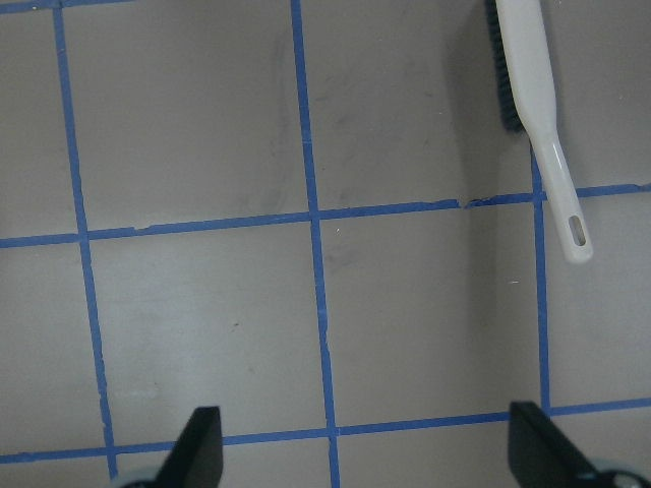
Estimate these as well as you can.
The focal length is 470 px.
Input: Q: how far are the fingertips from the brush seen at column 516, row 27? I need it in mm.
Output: 419 mm away.
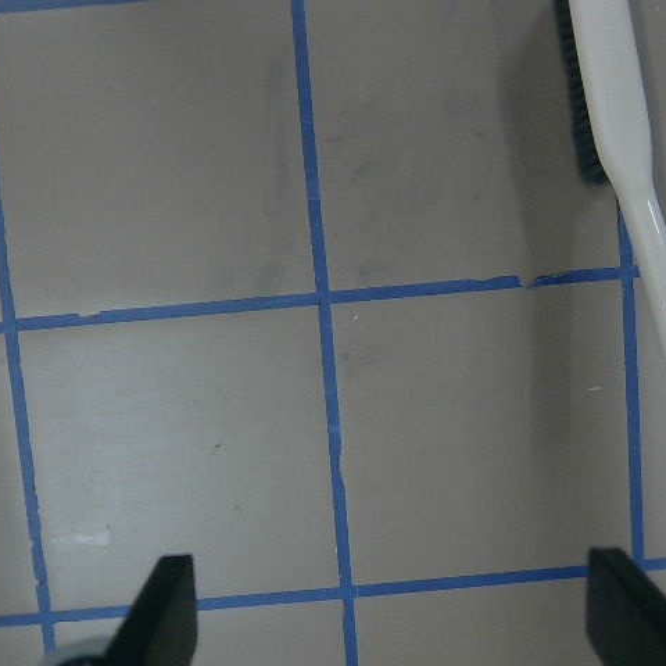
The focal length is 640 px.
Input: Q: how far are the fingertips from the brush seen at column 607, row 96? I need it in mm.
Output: 398 mm away.
